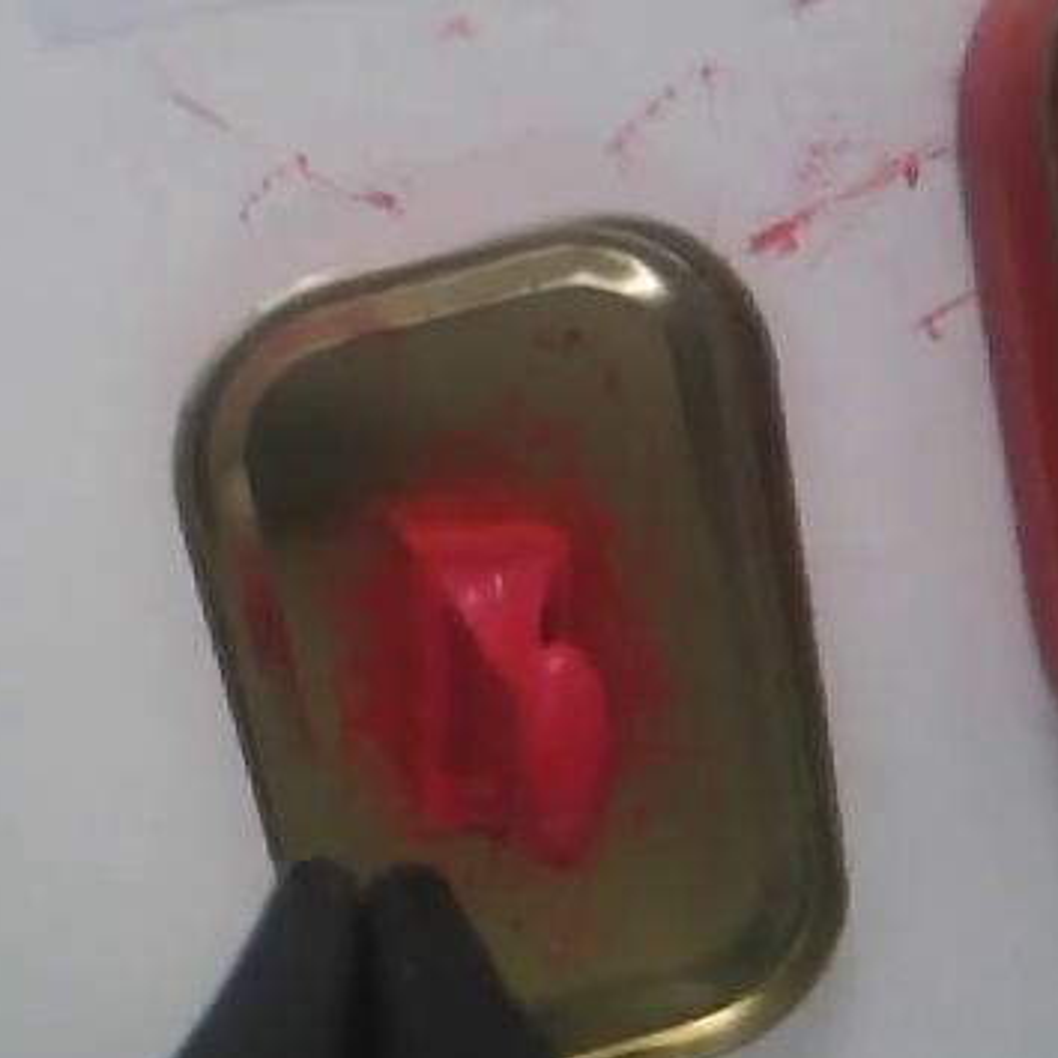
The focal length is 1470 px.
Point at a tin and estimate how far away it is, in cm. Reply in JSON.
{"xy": [587, 357], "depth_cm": 21.2}
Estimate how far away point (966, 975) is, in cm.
25.4
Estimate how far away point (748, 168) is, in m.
0.21
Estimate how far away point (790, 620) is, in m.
0.23
